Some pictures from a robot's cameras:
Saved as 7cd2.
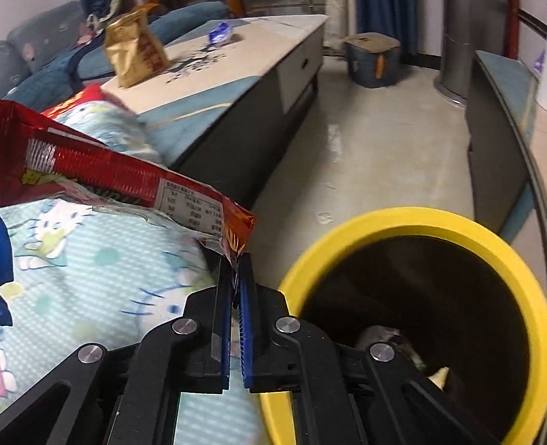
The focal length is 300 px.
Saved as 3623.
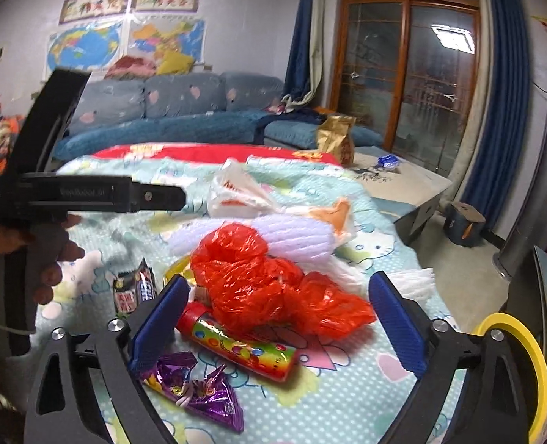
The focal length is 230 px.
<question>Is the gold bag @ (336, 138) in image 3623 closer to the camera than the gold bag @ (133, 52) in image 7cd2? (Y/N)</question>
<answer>N</answer>
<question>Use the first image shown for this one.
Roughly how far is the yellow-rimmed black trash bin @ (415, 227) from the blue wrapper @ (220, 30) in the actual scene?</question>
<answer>~109.6 cm</answer>
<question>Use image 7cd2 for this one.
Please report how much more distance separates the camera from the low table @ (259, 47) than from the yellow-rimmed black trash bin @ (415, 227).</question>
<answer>~66.2 cm</answer>
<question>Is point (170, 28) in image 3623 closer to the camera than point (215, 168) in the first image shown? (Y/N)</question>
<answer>N</answer>
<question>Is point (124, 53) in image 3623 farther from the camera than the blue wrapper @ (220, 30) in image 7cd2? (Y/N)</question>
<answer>Y</answer>
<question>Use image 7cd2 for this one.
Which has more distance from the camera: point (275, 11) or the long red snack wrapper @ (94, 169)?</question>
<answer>Point (275, 11)</answer>
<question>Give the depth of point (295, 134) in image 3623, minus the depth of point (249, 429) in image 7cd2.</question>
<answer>165.1 cm</answer>
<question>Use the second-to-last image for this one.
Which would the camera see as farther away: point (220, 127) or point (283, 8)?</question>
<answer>Point (283, 8)</answer>
